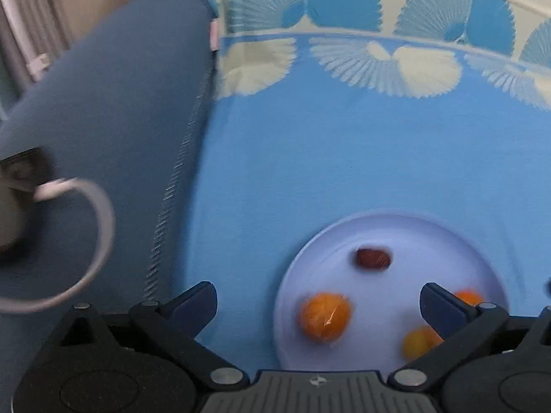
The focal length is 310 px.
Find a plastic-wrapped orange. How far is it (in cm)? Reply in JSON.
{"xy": [326, 312], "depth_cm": 21.7}
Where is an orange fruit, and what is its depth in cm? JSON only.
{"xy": [421, 339], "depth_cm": 21.2}
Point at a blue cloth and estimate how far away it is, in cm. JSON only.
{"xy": [116, 113], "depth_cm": 20.8}
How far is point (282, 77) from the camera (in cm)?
45.9
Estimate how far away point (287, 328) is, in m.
0.223
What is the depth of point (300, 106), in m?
0.416
